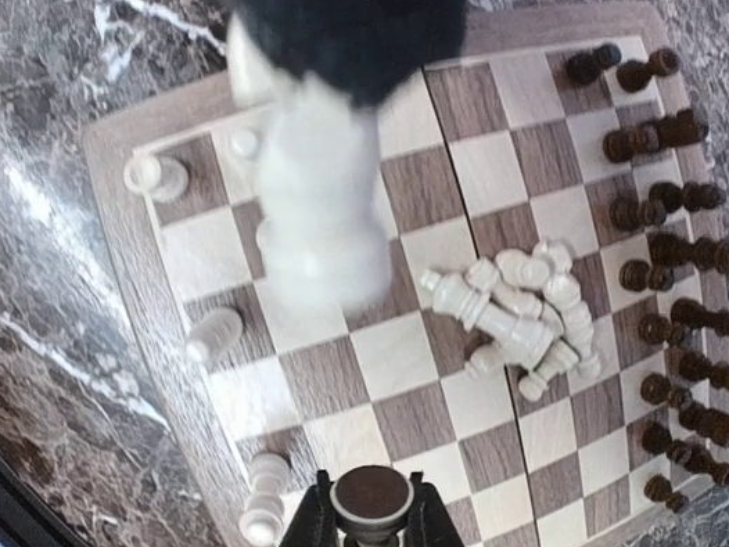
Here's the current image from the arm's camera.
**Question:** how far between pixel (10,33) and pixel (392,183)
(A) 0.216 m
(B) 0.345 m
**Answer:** A

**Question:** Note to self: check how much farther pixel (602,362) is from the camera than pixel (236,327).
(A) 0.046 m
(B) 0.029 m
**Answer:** B

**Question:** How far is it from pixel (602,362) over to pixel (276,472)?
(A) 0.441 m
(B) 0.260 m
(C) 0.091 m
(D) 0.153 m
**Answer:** D

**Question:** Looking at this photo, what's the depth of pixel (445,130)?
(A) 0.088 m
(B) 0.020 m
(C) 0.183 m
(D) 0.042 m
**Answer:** C

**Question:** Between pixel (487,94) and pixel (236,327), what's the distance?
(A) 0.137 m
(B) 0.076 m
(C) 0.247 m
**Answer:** A

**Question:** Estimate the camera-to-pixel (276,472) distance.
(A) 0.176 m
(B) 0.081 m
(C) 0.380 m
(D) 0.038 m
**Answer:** A

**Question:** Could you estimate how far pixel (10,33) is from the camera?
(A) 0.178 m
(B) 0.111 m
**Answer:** A

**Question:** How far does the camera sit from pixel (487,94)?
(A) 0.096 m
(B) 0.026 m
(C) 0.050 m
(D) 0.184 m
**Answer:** D

